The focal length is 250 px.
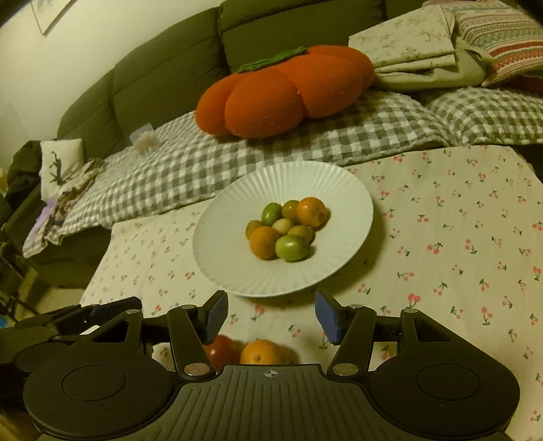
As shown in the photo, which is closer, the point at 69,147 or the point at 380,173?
the point at 380,173

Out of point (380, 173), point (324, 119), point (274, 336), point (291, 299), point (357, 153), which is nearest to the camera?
point (274, 336)

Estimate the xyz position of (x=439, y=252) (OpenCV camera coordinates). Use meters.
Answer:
(0.171, 0.018, 0.219)

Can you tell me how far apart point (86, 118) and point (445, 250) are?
1444mm

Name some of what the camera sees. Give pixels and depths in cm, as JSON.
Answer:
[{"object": "orange fruit", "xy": [261, 352], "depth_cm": 18.7}, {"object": "white plate", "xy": [234, 271], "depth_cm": 26.3}]

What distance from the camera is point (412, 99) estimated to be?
1.287 feet

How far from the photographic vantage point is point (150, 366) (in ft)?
0.18

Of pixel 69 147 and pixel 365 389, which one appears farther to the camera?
pixel 69 147

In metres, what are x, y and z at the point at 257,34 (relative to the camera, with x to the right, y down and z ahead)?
(-0.050, -0.686, 0.667)

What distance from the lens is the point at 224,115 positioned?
376mm

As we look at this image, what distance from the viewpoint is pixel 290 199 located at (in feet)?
1.10

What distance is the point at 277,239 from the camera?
271 mm

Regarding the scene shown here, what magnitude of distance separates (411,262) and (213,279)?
20.0 cm

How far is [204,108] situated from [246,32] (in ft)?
1.81

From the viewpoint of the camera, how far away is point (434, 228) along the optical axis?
241mm

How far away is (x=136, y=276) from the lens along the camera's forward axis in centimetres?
36.5

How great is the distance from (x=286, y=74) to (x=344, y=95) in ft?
0.32

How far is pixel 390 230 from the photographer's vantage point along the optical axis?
0.26m
